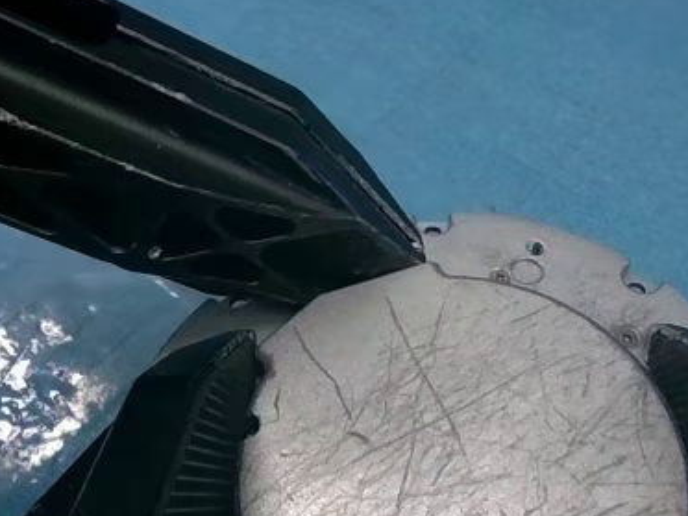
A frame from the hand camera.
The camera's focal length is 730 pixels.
**Is it the point at (642, 287) or the point at (574, 457) that's farther from the camera?**
The point at (642, 287)

**Could you estimate how far the lid seen at (472, 478) is from the camera?**
8.3 cm

**The point at (34, 97) or the point at (389, 28), farther from camera?**
The point at (389, 28)

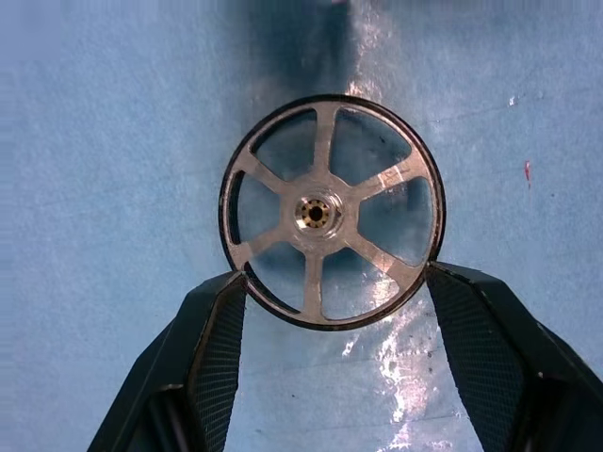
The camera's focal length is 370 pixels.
**Is it the point at (220, 354) or the spoked rotor seen at (330, 212) that's farther from the camera?**
The spoked rotor seen at (330, 212)

**Could you estimate how far the point at (224, 183) is from the camera?**
15.2 cm

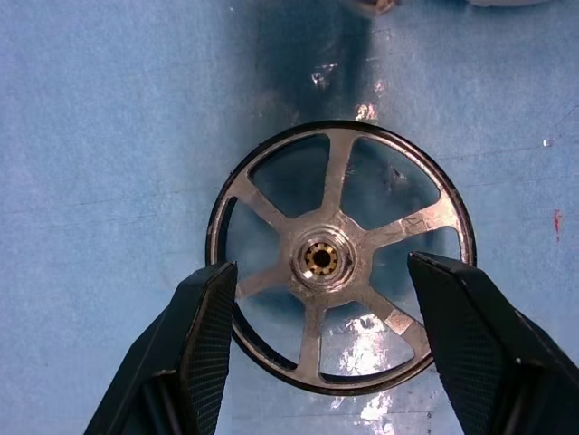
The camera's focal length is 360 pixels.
**Could you estimate how far the point at (357, 123) is from the camera?**
11.7 cm

